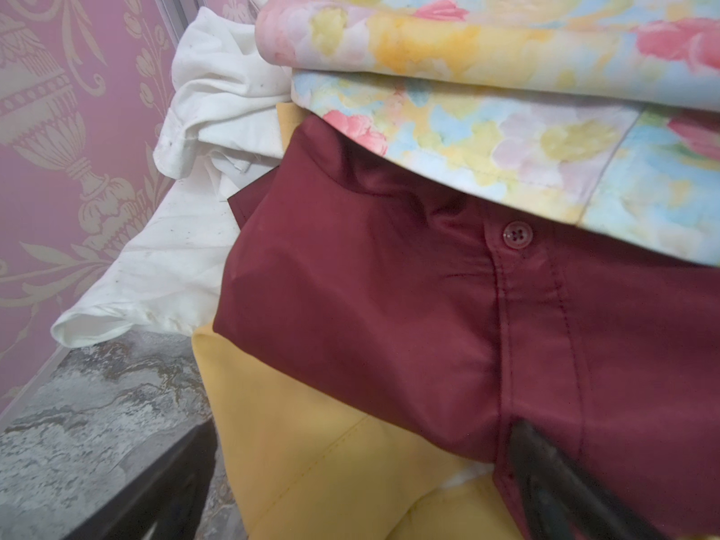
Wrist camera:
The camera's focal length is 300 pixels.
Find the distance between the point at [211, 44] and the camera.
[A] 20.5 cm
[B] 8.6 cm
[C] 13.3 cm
A
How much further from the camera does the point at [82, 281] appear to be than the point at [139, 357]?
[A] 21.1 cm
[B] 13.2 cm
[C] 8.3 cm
C
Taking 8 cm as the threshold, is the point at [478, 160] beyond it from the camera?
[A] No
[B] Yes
B
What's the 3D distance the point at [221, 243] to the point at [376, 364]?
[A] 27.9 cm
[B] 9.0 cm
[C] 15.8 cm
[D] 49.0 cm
C
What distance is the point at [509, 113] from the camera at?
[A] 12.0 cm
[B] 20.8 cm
A
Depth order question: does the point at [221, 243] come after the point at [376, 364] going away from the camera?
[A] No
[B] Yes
B
